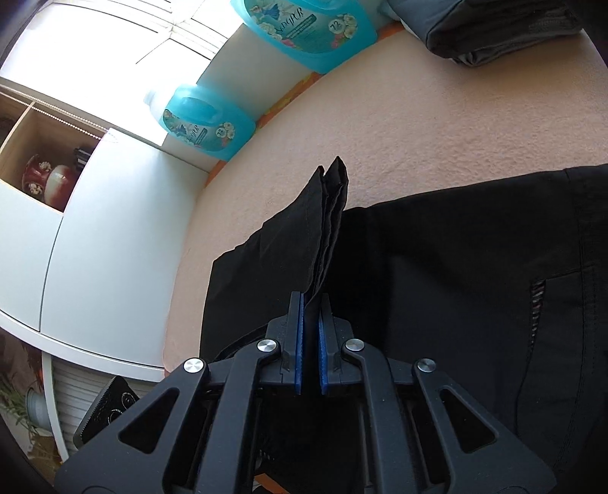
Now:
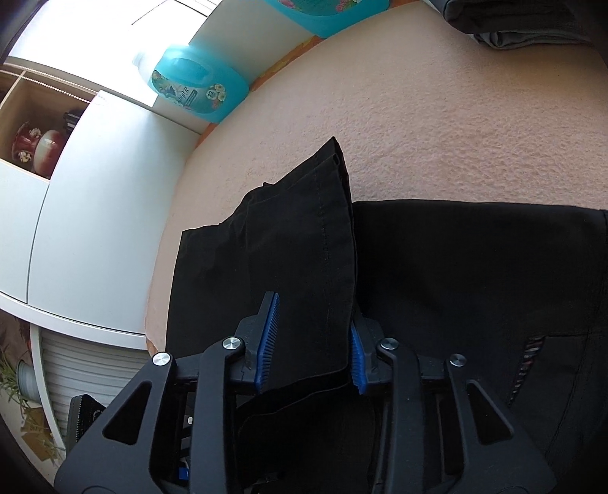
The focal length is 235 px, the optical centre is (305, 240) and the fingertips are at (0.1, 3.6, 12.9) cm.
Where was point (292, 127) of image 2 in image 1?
[306, 157]
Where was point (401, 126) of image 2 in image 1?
[403, 145]
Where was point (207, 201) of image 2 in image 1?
[227, 231]
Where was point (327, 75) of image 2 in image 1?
[332, 108]
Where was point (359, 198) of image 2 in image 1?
[372, 205]
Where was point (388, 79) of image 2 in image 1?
[387, 107]
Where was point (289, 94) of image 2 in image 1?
[298, 128]
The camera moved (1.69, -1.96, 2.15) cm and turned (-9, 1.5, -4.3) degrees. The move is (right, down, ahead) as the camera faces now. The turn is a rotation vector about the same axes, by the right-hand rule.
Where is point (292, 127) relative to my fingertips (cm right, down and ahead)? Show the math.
In image 1: (306, 157)
Lens distortion: too large to triangulate
Estimated depth ≈ 22.4 cm
Right of the camera ≈ -1.3 cm
Down from the camera ≈ -11.8 cm
Offset = (right, down, depth) - fingertips = (-1.3, -11.8, 22.4) - (0.1, 3.6, 12.9) = (-1.4, -15.4, 9.5) cm
Between the fingers? no
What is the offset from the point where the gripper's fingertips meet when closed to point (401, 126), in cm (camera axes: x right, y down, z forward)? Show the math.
In image 1: (403, 145)
Lens distortion: too large to triangulate
Estimated depth ≈ 13.2 cm
Right of the camera ≈ 6.3 cm
Down from the camera ≈ -7.5 cm
Offset = (right, down, depth) - fingertips = (6.3, -7.5, 13.2) - (0.1, 3.6, 12.9) = (6.2, -11.1, 0.3) cm
Between the fingers? no
